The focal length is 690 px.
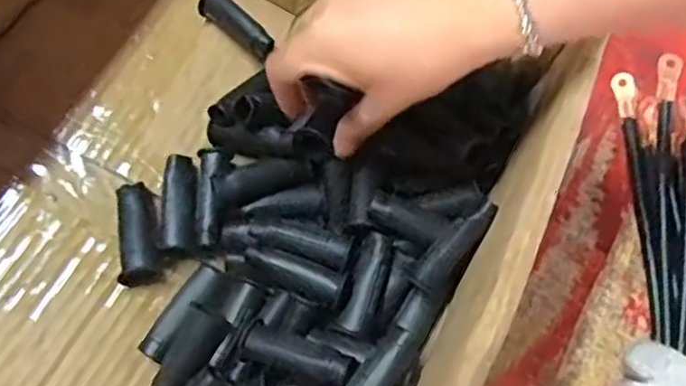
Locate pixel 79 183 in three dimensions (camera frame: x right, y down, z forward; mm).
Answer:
(-162, -6, 430)

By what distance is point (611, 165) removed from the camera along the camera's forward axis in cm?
50.5

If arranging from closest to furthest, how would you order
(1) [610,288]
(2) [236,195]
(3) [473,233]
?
(3) [473,233] < (2) [236,195] < (1) [610,288]

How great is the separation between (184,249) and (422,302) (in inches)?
5.63

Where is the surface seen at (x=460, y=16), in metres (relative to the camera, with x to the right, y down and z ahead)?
(0.054, -0.081, 0.317)

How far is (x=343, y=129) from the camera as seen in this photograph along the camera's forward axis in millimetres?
388

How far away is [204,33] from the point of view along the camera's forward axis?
1.556 ft

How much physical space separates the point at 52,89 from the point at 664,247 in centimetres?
39.8

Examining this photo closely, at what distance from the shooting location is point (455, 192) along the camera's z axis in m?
0.420

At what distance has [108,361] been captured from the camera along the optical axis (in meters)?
0.401

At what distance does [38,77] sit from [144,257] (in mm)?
141

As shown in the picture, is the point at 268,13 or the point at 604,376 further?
the point at 268,13

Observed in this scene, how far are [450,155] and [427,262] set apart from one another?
0.072 meters

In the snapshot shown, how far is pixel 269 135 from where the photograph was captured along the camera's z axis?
0.417 m

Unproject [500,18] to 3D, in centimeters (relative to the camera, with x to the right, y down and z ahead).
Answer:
(7.1, -7.9, 30.9)

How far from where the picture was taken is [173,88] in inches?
18.15

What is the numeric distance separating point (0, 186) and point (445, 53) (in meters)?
0.278

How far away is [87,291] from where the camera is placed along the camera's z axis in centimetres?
41.0

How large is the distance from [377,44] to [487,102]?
0.379ft

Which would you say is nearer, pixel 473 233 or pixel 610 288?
pixel 473 233

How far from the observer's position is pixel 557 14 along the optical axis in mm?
299

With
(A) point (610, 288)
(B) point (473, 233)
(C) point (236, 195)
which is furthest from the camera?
(A) point (610, 288)

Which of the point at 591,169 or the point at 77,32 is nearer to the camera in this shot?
the point at 77,32
